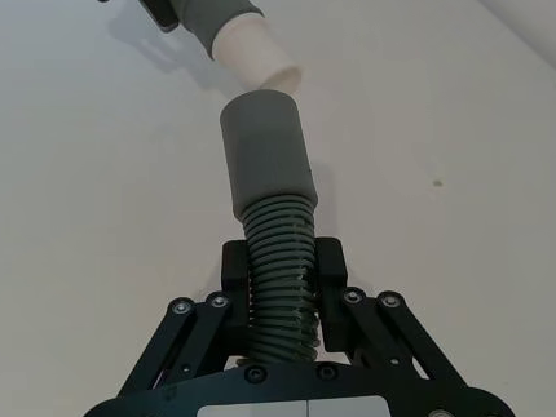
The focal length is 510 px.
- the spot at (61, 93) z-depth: 14 in
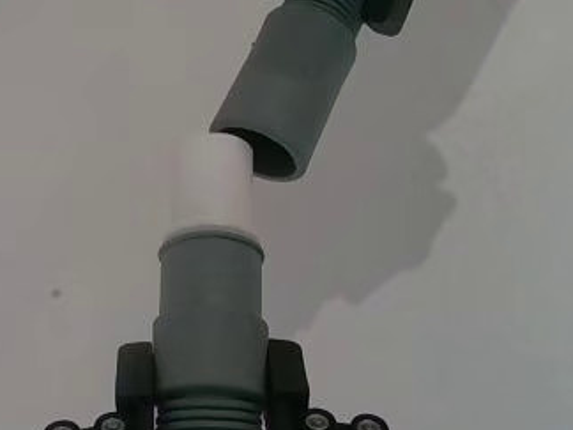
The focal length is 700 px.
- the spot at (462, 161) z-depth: 12 in
